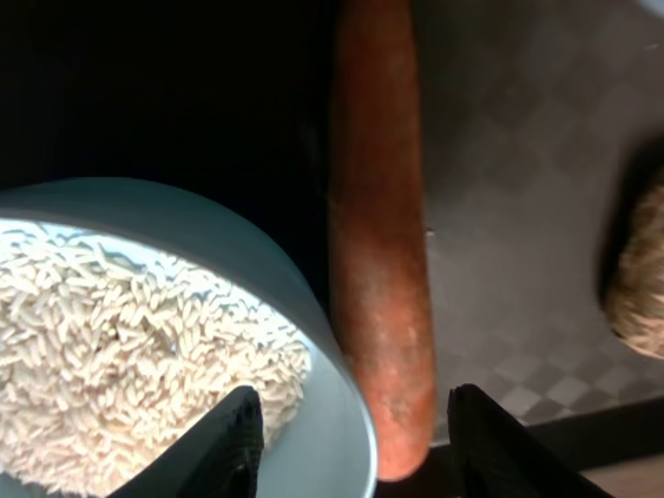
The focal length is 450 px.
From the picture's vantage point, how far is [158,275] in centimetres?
11.7

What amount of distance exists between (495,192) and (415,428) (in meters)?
0.065

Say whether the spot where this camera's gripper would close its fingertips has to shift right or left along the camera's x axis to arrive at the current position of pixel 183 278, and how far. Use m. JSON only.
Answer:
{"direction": "left", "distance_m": 0.042}

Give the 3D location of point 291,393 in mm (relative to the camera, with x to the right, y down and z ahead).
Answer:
(-12, 43, 135)

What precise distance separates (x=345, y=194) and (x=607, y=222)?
0.079 metres

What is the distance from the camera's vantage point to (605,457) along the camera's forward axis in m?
0.156

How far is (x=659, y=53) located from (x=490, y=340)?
0.294 ft

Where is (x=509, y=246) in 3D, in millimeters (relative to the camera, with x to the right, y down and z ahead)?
(50, -1, 124)

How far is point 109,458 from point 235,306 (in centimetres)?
5.3

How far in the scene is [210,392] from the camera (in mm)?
127

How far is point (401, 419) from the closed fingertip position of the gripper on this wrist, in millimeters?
23

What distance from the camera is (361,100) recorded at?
0.089 meters

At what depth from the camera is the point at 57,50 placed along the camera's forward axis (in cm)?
9.8

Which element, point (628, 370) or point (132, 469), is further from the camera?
point (628, 370)

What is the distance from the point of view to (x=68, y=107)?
103mm

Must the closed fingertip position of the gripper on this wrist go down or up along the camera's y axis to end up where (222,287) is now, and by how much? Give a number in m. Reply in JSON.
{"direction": "up", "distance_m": 0.024}

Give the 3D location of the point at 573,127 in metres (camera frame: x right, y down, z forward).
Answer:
(0.061, -0.030, 0.109)

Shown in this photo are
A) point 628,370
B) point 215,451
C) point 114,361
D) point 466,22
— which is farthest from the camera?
point 628,370

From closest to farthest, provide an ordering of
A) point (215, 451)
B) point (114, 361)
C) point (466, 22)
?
point (215, 451) < point (466, 22) < point (114, 361)

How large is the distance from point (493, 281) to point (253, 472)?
0.082 m

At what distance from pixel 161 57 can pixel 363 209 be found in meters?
0.055

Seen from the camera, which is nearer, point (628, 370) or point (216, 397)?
point (216, 397)

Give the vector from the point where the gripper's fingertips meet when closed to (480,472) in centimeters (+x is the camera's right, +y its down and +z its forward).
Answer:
(2.1, 0.4, -2.1)

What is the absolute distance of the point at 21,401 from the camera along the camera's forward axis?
0.389 feet

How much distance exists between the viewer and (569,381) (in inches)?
5.95

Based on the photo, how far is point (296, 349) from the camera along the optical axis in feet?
0.427

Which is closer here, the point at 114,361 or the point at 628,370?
the point at 114,361
